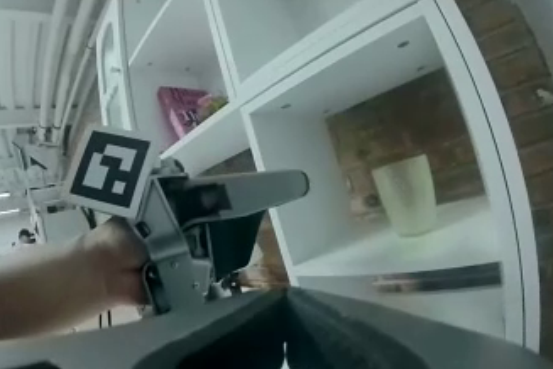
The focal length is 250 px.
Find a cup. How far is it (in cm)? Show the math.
Position in the image: (406, 183)
Endpoints: (382, 206), (434, 190)
Size in pixels = √((434 - 382)² + (206 - 190)²) = 54 px
Physical size ≈ 7.0 cm
Distance = focal length · physical size / size in pixels = 250 · 7.0 / 54 = 32.4 cm
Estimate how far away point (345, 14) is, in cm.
25.4
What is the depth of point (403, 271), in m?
0.248
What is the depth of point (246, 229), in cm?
24.2
